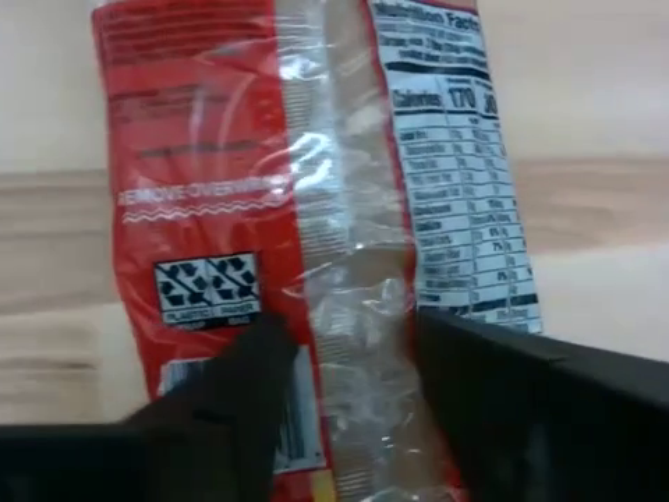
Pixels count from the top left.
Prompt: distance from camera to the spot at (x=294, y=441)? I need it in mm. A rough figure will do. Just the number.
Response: 85

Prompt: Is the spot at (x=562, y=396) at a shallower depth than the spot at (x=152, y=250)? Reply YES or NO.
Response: YES.

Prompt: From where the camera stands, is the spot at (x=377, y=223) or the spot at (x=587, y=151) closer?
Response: spot at (x=377, y=223)

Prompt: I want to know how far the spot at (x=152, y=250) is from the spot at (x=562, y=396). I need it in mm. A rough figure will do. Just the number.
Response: 71

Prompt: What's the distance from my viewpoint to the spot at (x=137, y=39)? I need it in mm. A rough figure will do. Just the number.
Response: 88

